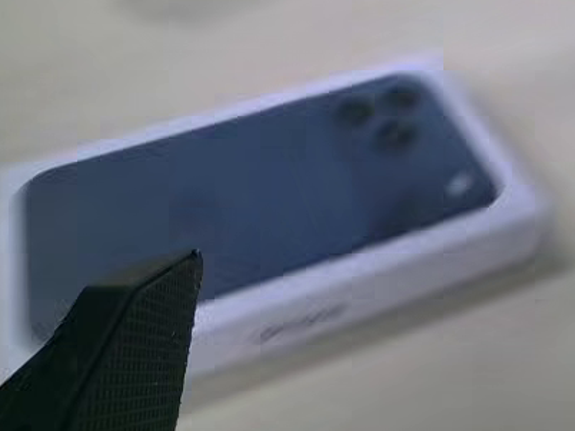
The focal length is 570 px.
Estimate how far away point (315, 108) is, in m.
0.21
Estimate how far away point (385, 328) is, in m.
0.18
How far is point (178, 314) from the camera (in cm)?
9.0
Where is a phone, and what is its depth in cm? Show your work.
Pixel: (354, 136)
Opposite edges: (23, 264), (464, 141)
Size in pixels = √((464 - 23)² + (264 - 141)²) = 458 px
Actual size ≈ 14.7 cm
Distance from the camera = focal length · actual size / size in pixels = 570 · 14.7 / 458 = 18.3 cm
